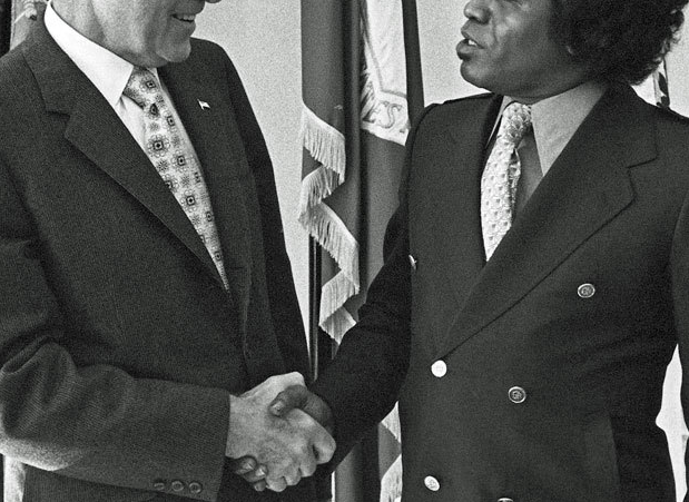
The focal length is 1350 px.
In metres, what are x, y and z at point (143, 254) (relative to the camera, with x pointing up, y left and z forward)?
(0.00, 0.24, 1.60)

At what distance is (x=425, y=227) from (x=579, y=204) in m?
0.21

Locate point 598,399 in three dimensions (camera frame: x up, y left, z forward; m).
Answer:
(-0.17, -0.29, 1.53)

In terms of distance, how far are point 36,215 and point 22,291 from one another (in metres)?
0.10

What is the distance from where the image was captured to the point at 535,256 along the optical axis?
5.10ft

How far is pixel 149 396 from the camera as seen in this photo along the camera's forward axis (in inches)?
61.8

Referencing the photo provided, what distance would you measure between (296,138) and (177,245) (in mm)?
1277

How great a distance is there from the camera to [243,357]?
1.70 meters

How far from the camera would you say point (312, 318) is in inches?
101

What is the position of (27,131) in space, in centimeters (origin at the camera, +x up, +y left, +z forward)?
(14, 37, 158)

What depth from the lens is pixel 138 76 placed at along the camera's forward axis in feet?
5.57

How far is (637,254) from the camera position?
1.51m

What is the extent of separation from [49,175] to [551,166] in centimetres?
58

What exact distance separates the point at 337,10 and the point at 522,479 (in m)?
1.17

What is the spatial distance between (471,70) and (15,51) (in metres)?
0.56

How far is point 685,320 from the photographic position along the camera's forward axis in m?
1.48

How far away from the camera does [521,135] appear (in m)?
1.66

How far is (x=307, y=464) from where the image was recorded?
66.2 inches
